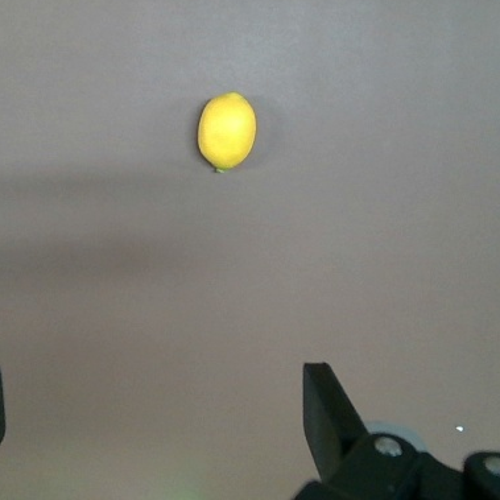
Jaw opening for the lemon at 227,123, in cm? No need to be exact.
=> 6
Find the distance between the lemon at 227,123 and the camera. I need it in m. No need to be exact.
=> 0.56
